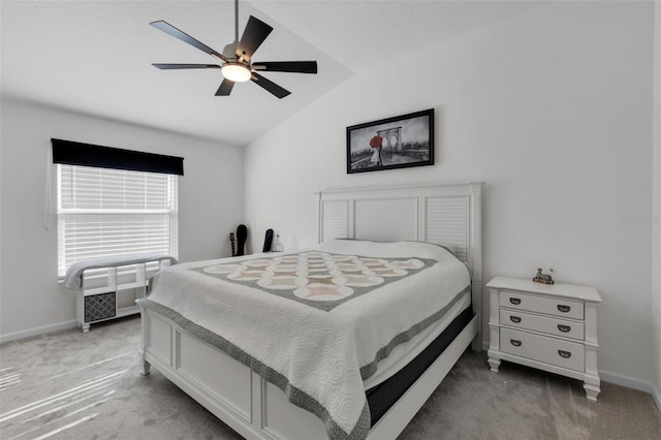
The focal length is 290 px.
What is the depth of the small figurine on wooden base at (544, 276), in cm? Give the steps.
Opposite edges: (532, 280), (554, 280)
Actual span ≈ 17.6 cm
Span in pixels = 554 - 532 = 22 px
Depth = focal length · actual span / span in pixels = 290 · 17.6 / 22 = 232.0 cm
